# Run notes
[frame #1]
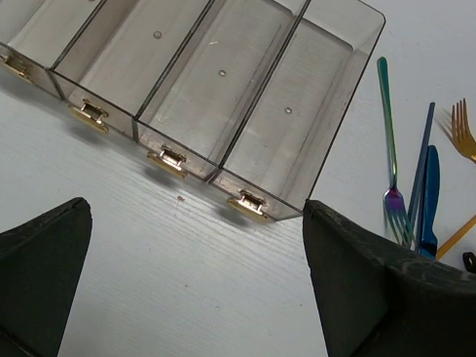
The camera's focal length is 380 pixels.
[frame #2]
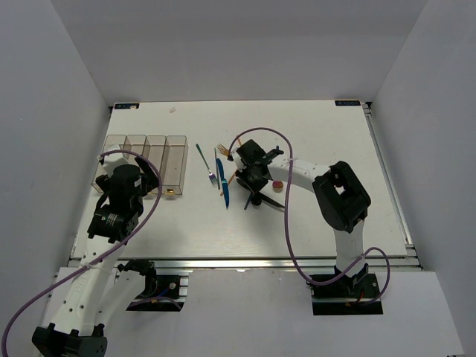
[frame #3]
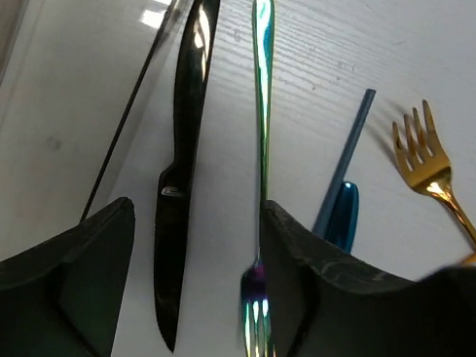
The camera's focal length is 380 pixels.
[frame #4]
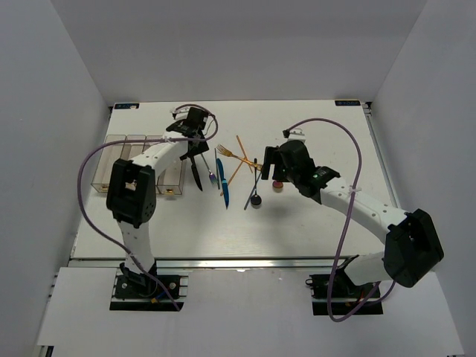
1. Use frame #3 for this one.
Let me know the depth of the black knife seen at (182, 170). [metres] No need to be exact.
Approx. 0.21 m
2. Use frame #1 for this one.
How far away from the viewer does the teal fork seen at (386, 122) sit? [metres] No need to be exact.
Approx. 0.43 m
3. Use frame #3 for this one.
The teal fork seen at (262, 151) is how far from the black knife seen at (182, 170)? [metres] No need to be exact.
Approx. 0.05 m
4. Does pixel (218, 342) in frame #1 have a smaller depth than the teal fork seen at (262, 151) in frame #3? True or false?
False
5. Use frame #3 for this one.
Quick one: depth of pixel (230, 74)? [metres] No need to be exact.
Approx. 0.20 m
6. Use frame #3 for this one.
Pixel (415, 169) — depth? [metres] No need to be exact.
Approx. 0.23 m
